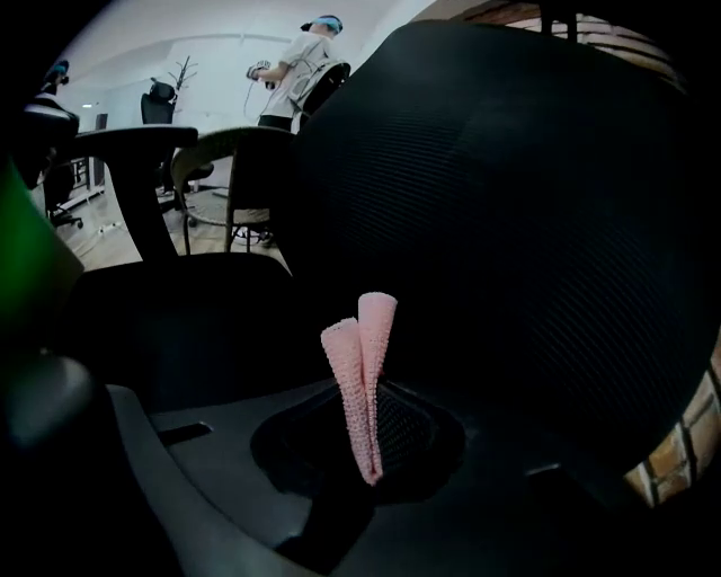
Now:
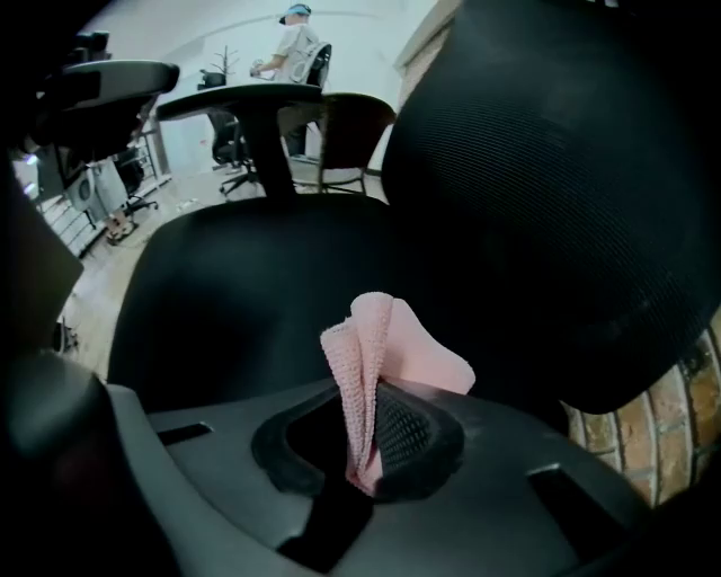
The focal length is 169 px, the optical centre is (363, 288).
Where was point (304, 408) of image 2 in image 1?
on the gripper
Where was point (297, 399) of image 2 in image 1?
on the gripper
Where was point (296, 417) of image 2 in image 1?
on the gripper
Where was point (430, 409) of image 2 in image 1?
on the gripper
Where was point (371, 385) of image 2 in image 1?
on the gripper
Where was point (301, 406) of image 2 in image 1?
on the gripper
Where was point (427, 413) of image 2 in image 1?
on the gripper
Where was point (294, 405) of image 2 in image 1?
on the gripper
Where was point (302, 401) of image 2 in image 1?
on the gripper
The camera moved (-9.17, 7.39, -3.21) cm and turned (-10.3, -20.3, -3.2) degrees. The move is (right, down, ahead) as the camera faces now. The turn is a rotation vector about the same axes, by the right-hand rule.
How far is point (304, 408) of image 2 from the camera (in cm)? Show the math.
In image 1: it moves with the camera, so can't triangulate
Depth ≈ 6.4 cm
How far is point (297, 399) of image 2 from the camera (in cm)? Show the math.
In image 1: it moves with the camera, so can't triangulate
Depth ≈ 6.7 cm
